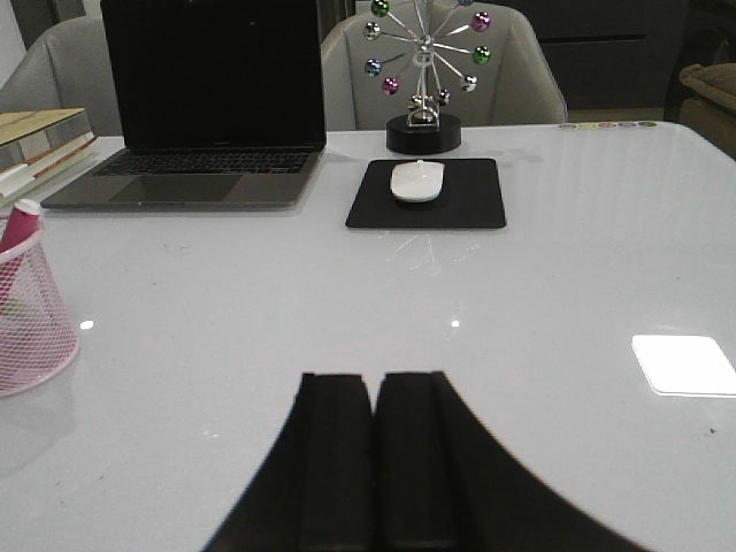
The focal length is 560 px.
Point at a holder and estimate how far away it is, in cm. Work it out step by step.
Location: (33, 336)
Endpoints: (39, 229), (39, 382)
Apparent size = 382 - 229 = 153 px
True size ~ 10.5 cm
Depth = focal length * true size / apparent size = 560 * 10.5 / 153 = 38.4 cm
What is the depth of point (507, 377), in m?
0.369
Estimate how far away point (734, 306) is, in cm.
42.5
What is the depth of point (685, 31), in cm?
200.4
